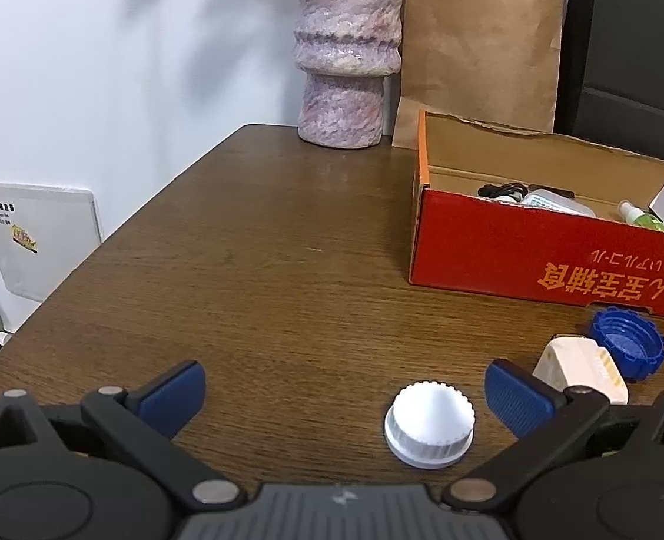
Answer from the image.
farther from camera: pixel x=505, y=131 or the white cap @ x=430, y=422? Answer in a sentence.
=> Measured from the camera, the farther of pixel x=505, y=131 and the white cap @ x=430, y=422 is pixel x=505, y=131.
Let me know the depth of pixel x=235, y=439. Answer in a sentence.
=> Measured from the camera, pixel x=235, y=439 is 18.5 cm away.
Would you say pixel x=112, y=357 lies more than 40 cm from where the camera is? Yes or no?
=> no
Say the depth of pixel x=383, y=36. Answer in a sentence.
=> The range from the camera to pixel x=383, y=36 is 44.6 cm.
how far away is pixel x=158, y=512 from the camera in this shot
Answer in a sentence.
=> Looking through the camera, pixel x=158, y=512 is about 5.3 cm away.
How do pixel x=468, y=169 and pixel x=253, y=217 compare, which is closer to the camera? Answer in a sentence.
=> The nearer to the camera, of pixel x=468, y=169 and pixel x=253, y=217, is pixel x=253, y=217.
